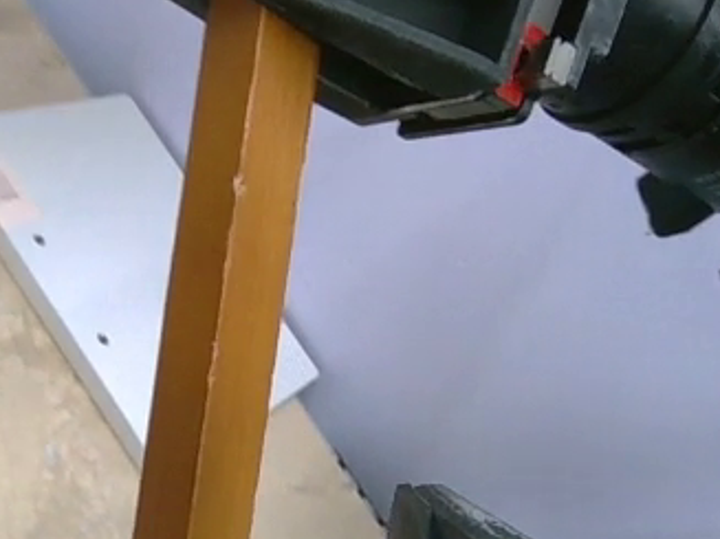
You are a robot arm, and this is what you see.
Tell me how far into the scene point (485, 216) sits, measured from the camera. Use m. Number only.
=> 0.737
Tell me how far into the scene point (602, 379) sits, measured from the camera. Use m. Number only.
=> 0.732
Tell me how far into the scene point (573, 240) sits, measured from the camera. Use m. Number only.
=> 0.713
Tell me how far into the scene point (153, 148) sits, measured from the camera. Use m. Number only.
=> 0.828
